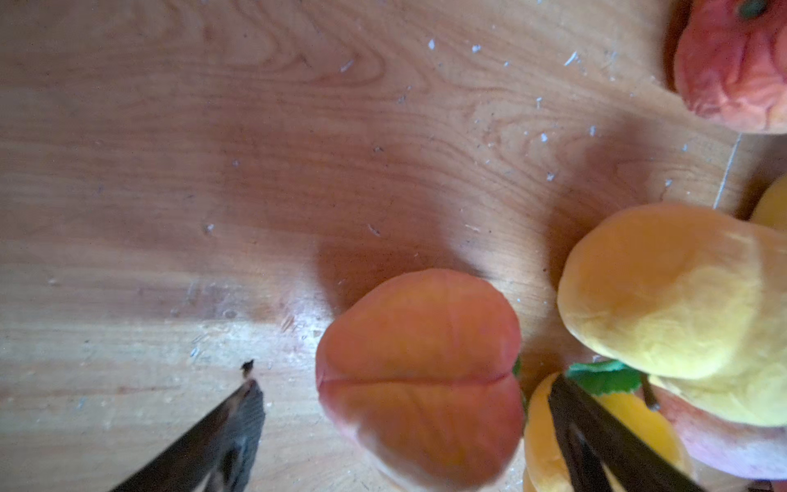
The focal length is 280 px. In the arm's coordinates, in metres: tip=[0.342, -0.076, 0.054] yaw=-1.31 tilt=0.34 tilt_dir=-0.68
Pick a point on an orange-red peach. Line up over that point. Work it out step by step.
Orange-red peach: pixel (419, 374)
Where the gripper would land: (397, 394)
Offset right in the image: about 0.002 m
Offset up in the image: about 0.021 m
Image right, in the arm's axes = (cos(yaw), sin(yaw)) = (cos(-1.31), sin(-1.31)) = (0.258, -0.966)
Image up, in the arm's axes = (-sin(yaw), cos(yaw)) = (0.966, 0.258)
Move = offset right * image right + offset up * image up = 0.002 * (0.258, -0.966) + 0.021 * (0.966, 0.258) = (0.021, 0.003) m
Target = tip + move = (0.342, -0.076) + (0.021, 0.003) = (0.363, -0.073) m
Distance to move = sqrt(0.021^2 + 0.003^2) = 0.021 m
Lined up to begin with (within 0.02 m)? 0.021 >= 0.02, so no
